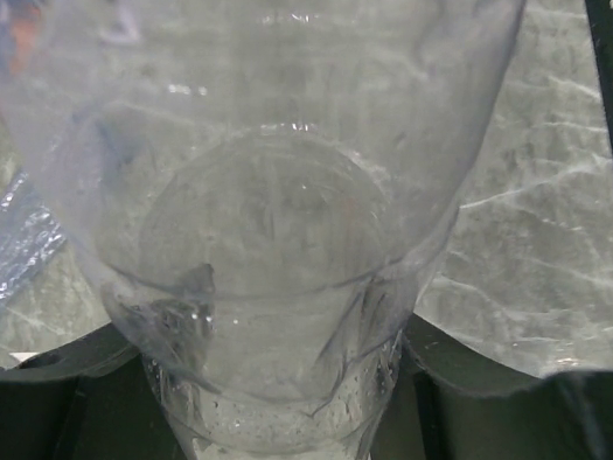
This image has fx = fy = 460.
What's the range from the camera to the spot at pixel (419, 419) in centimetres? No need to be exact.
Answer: 7 cm.
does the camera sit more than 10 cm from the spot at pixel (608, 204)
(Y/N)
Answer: Y.
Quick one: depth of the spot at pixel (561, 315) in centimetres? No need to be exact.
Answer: 26 cm.
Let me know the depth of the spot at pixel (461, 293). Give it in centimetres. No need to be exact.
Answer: 27 cm.
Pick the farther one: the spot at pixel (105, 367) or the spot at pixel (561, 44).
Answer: The spot at pixel (561, 44).
